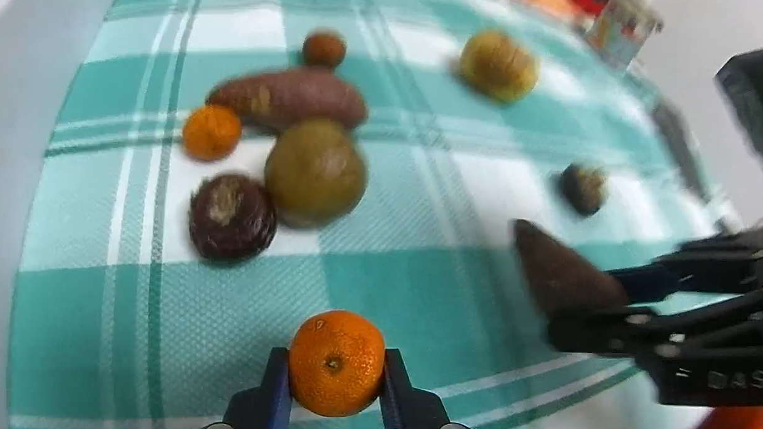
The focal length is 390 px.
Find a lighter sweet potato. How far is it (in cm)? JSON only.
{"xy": [291, 101], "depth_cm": 19.3}
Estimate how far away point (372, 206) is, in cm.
20.4
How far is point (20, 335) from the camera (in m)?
0.134
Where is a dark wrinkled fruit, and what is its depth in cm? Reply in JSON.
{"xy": [231, 217], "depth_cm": 16.0}
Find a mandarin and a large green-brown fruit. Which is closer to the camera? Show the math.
Mandarin: pixel (335, 371), depth ≈ 10.4 cm
Large green-brown fruit: pixel (315, 173), depth ≈ 16.2 cm
Depths: 10.4 < 16.2
Closer: mandarin
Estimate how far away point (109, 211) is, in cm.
17.3
